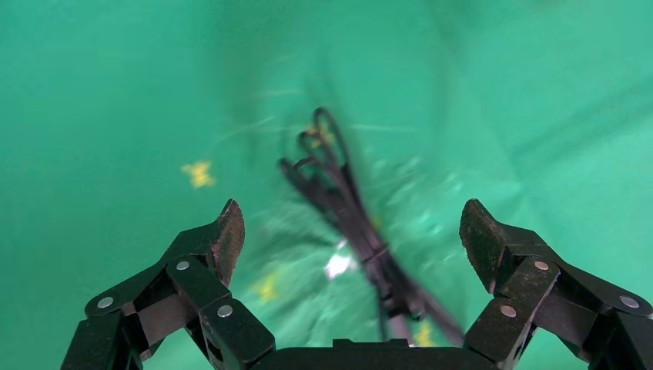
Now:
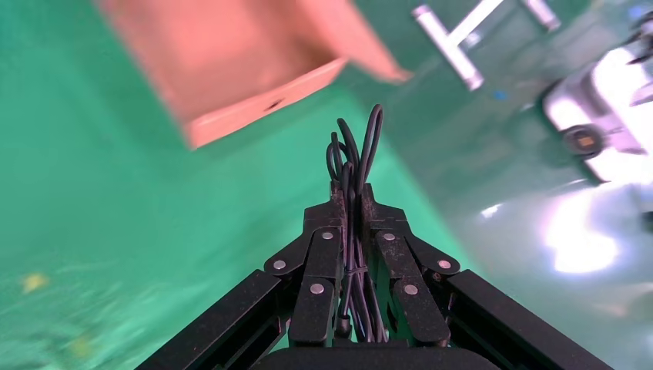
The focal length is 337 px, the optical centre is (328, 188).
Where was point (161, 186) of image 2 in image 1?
[462, 41]
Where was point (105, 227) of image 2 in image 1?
[397, 84]
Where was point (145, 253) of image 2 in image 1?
[445, 129]
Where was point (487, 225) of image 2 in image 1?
out of view
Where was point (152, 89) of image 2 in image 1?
out of view
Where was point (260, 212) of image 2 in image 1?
[584, 100]
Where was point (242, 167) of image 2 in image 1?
[561, 31]
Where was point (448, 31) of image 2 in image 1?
out of view
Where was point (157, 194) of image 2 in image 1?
[457, 51]
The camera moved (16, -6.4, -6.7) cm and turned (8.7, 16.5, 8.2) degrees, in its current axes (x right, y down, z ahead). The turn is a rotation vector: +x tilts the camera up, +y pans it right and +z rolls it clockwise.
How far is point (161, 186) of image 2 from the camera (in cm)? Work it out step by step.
Same point in image 1: (462, 41)
Lens distortion: small
With the camera's turn undone = (462, 41) rotated by (-8.7, -16.5, -8.2) degrees = (339, 96)
Parallax in x = 339 − 161 = 178 px
Pixels from centre = 339 − 328 = 11 px
Depth = (focal length × move right − pixels from centre × move ahead) ÷ parallax = (337 × 16 − 11 × (-6.7)) ÷ 178 = (5392 − (-73.7)) ÷ 178 = 5465.7 ÷ 178 = 30.7 cm
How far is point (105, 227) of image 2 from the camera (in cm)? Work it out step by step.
Same point in image 1: (397, 84)
Lens distortion: small
With the camera's turn undone = (397, 84) rotated by (-8.7, -16.5, -8.2) degrees = (287, 137)
Parallax in x = 287 − 105 = 182 px
Pixels from centre = 287 − 328 = -41 px
Depth = (focal length × move right − pixels from centre × move ahead) ÷ parallax = (337 × 16 − (-41) × (-6.7)) ÷ 182 = (5392 − 274.7) ÷ 182 = 5117.3 ÷ 182 = 28.1 cm
